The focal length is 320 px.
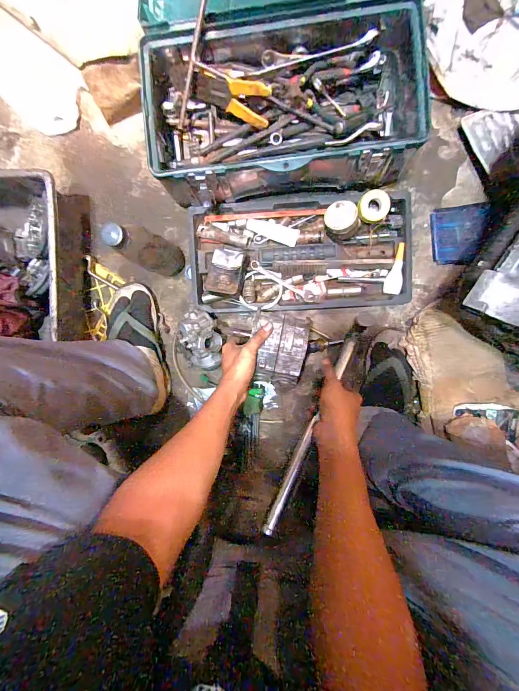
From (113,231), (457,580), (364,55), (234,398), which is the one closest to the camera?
(457,580)

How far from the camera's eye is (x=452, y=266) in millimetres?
614

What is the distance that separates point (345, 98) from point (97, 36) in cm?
43.9

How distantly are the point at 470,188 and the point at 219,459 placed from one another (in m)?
0.67

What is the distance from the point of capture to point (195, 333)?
580 millimetres

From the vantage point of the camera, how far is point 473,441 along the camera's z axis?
0.58 metres

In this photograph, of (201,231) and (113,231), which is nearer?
(113,231)

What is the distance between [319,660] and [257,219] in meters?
0.64

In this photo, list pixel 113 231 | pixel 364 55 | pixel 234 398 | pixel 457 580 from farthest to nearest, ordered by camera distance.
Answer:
pixel 364 55, pixel 234 398, pixel 113 231, pixel 457 580

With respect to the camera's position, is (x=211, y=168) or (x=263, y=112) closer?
(x=211, y=168)

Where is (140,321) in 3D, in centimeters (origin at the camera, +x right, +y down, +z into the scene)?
(-24.1, -4.9, 64.1)

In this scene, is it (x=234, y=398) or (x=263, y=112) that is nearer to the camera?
(x=234, y=398)

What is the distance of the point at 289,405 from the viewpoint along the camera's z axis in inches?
26.44

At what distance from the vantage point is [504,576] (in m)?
0.29

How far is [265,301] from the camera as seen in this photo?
25.18 inches

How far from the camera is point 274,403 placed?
66.6cm

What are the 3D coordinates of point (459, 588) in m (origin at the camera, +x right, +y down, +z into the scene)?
(0.190, 0.232, 0.300)

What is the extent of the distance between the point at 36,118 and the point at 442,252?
2.880ft

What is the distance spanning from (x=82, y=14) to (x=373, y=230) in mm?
613

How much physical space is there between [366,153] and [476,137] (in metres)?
0.27

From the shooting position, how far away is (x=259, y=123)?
54.6 centimetres

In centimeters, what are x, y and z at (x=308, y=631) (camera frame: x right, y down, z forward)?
(4.9, 29.1, 32.0)

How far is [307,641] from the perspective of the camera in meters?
0.31
